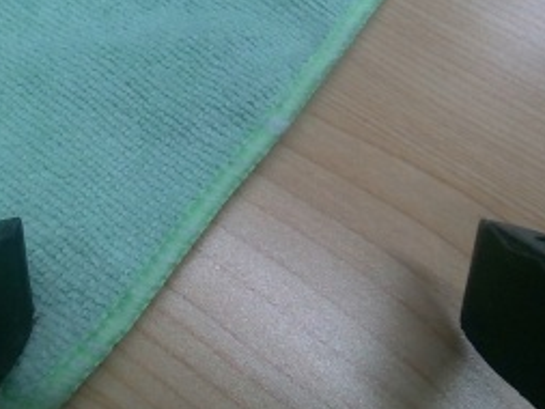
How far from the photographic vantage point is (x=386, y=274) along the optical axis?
110mm

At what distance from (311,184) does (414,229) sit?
2.6 cm

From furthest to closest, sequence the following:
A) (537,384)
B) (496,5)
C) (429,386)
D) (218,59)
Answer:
1. (496,5)
2. (218,59)
3. (429,386)
4. (537,384)

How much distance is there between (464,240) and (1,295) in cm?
10.0

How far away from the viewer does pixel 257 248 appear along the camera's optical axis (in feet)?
0.352

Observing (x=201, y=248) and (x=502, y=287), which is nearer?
(x=502, y=287)

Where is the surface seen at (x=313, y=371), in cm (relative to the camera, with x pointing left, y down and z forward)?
(-0.8, 3.5, 9.9)

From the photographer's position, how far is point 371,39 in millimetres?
139

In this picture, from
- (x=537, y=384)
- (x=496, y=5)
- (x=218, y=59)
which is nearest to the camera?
(x=537, y=384)

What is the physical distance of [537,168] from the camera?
0.130 meters

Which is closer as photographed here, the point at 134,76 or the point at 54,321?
the point at 54,321

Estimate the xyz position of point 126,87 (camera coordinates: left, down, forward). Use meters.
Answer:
(0.038, -0.031, 0.118)

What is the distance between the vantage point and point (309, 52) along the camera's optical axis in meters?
0.133

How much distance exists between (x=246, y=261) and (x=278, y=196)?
0.018 m

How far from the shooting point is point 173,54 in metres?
0.125

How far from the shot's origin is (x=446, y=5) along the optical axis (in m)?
0.149

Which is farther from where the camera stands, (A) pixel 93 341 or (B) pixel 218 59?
(B) pixel 218 59

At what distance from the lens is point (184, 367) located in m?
0.094

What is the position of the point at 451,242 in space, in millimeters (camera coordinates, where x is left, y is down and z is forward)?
(-41, 9, 117)

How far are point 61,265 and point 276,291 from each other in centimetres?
4.8

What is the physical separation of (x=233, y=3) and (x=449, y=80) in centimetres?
6.4

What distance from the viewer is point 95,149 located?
0.110 m

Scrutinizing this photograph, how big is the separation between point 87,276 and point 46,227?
0.051 ft
